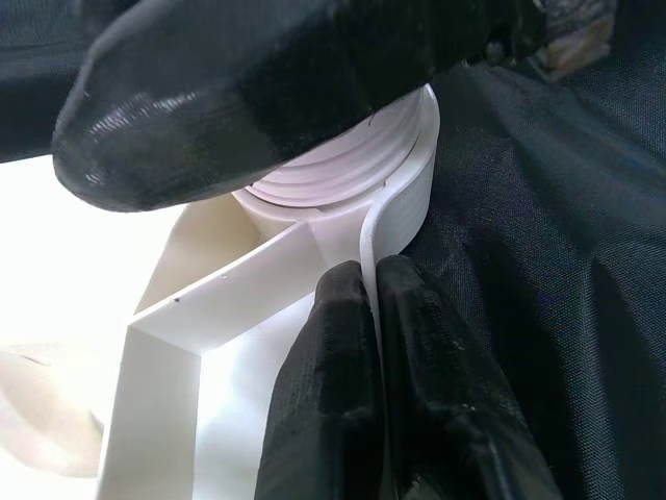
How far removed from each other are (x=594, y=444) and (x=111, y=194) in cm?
11.1

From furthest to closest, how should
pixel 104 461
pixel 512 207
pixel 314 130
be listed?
pixel 512 207, pixel 104 461, pixel 314 130

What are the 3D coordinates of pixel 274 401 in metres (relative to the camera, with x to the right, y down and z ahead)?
(-0.010, 0.024, 0.066)

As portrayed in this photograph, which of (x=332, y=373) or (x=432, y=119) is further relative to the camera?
(x=432, y=119)

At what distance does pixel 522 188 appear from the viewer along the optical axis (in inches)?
5.11

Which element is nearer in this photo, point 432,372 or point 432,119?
point 432,372

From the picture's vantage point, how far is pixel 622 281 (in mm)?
111

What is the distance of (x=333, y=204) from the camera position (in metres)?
0.101

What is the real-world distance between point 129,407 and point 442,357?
0.270 ft

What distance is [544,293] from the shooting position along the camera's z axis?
0.372 ft

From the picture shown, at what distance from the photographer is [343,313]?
7.1cm

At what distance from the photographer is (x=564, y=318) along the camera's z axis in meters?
0.109

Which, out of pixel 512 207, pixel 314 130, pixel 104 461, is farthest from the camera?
pixel 512 207

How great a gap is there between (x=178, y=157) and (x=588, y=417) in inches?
4.11

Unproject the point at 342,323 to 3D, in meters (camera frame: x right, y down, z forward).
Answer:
(0.001, 0.012, 0.069)

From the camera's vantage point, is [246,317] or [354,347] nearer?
[354,347]

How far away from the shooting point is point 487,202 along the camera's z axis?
0.425ft

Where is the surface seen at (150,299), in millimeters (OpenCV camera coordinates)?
(-52, 14, 116)

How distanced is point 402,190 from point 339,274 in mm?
27

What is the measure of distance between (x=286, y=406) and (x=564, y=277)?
8.9 cm

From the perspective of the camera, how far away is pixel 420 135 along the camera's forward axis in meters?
0.101

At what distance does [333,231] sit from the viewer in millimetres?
107
